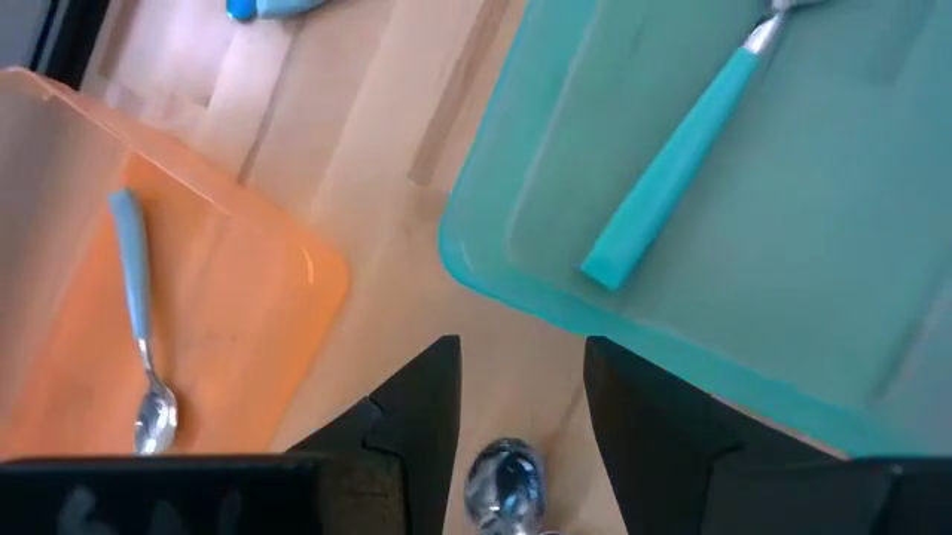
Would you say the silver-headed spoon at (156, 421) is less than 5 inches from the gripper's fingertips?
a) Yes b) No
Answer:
b)
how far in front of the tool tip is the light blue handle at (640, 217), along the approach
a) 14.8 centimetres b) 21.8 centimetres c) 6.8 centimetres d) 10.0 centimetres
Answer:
d)
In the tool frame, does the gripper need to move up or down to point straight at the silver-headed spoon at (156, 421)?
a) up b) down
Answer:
b)
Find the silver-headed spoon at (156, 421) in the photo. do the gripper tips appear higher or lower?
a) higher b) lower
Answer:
a)
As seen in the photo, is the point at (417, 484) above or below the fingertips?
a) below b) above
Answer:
a)
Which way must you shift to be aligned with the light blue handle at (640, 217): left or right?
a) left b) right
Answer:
b)
